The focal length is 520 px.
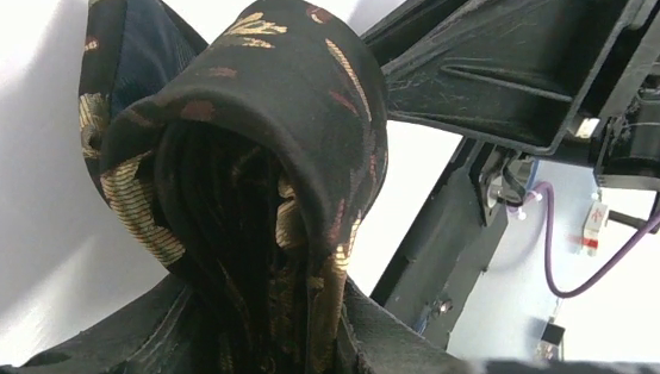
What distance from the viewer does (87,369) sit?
6.3 centimetres

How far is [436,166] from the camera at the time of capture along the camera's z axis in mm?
349

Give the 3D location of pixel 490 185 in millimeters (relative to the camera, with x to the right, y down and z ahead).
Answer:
(126, -1, 424)

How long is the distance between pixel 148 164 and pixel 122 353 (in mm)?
31

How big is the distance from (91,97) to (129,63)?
1.2 cm

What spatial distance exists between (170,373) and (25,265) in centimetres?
9.1

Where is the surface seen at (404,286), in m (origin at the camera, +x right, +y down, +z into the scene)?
(0.049, 0.066, 0.348)

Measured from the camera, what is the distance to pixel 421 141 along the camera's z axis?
0.323 metres

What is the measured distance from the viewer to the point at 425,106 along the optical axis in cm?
20.7

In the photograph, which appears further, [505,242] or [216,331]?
[505,242]

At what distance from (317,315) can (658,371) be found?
0.204ft

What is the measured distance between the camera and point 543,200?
0.617 m

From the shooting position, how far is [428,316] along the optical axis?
391 millimetres

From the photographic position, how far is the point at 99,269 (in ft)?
0.513

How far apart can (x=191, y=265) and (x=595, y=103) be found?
0.586 feet

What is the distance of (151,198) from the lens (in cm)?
8.9

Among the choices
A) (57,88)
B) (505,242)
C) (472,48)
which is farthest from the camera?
(505,242)

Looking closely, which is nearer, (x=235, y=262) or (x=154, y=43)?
(x=235, y=262)

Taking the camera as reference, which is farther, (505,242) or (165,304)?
(505,242)

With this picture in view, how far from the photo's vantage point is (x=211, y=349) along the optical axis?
10.1cm

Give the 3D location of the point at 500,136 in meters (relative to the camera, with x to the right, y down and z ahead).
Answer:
(0.067, -0.020, 0.212)

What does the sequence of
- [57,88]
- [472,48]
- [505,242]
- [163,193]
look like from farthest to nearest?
[505,242] → [472,48] → [57,88] → [163,193]

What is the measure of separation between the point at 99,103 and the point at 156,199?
0.035m
